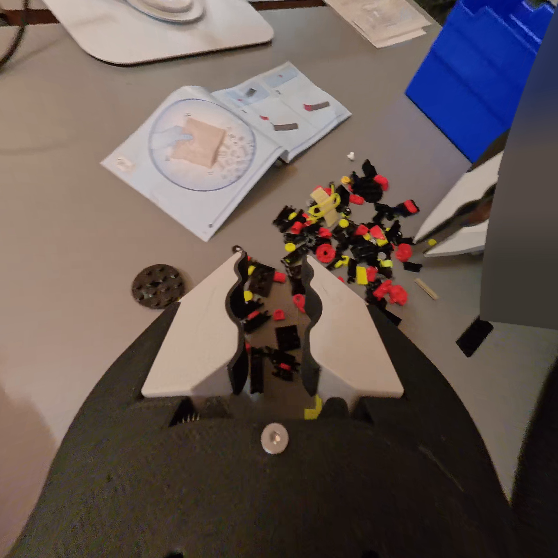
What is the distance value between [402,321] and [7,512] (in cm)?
26.2

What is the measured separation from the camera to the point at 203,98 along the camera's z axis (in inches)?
7.93

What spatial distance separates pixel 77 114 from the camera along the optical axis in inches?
7.48

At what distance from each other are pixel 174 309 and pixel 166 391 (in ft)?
0.111

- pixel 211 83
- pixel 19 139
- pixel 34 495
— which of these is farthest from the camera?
pixel 211 83

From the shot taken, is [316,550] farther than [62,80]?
No

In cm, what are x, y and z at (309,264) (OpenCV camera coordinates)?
(1.6, -0.7, 12.2)

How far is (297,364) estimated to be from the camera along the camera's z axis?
6.40 inches

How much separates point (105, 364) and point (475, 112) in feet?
1.516

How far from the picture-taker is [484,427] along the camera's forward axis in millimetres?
188

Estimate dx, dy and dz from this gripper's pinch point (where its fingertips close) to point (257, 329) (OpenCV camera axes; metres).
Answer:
(-0.016, 0.051, 0.016)

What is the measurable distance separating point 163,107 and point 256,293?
6.78 inches

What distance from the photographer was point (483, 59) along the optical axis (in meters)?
0.264

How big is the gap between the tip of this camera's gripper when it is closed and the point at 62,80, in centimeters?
24.2

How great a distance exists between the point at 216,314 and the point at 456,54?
1.354 ft

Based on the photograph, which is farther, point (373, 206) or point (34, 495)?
point (373, 206)

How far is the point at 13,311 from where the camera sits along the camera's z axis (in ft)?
0.442

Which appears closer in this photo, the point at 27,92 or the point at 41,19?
the point at 27,92

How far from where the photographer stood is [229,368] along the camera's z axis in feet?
0.227

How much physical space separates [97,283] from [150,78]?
8.22 inches

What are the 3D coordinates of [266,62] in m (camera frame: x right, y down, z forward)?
(-0.016, -0.261, 0.282)

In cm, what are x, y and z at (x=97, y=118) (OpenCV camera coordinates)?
(-15.0, -13.3, 19.4)

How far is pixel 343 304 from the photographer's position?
0.094 meters

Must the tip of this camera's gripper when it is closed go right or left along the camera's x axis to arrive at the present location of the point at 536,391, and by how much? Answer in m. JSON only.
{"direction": "right", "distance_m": 0.236}

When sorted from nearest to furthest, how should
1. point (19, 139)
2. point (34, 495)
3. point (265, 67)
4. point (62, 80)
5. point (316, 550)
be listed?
point (316, 550) < point (34, 495) < point (19, 139) < point (62, 80) < point (265, 67)

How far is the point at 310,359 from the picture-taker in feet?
0.244

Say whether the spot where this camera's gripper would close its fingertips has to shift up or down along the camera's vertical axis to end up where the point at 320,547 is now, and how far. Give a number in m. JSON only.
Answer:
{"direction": "down", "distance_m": 0.057}
